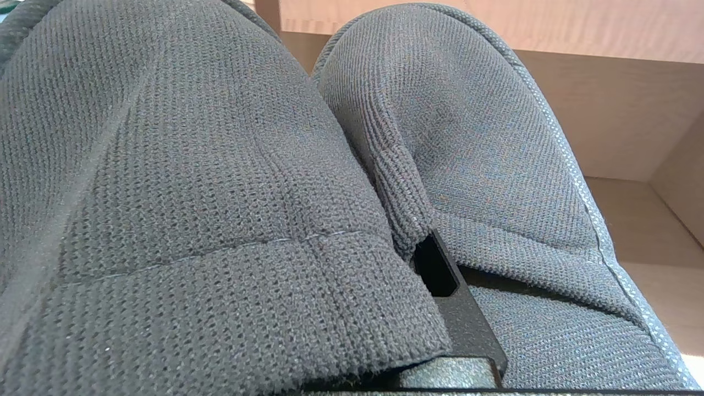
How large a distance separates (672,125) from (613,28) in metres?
0.891

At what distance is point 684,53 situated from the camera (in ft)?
1.617

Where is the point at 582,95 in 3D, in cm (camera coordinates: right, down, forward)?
(69.1, -30.8, 106.1)

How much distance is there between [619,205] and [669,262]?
223mm

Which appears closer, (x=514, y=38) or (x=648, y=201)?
(x=514, y=38)

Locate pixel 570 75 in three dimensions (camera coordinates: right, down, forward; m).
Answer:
(0.630, -0.355, 1.025)

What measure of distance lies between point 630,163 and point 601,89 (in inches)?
13.21

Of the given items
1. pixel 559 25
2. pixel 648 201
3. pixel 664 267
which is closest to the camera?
pixel 559 25

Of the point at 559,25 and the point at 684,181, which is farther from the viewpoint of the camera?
the point at 684,181

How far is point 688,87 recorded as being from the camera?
1014 mm

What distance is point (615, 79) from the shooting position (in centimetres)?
101.9

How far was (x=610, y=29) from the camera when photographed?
18.96 inches

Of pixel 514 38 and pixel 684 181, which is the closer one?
pixel 514 38

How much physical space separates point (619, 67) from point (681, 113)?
0.921ft

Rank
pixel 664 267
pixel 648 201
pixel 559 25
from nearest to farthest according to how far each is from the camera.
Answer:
pixel 559 25, pixel 664 267, pixel 648 201

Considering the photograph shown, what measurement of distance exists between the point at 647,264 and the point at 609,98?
0.497m

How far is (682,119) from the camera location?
1.079 m

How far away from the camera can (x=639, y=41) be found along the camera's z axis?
48.8 cm

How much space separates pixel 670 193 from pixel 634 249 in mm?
327

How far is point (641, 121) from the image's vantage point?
3.605ft

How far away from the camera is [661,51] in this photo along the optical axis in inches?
19.52

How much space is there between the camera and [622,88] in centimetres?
103.6

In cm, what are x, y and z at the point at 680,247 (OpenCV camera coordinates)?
(95.5, 14.9, 102.3)
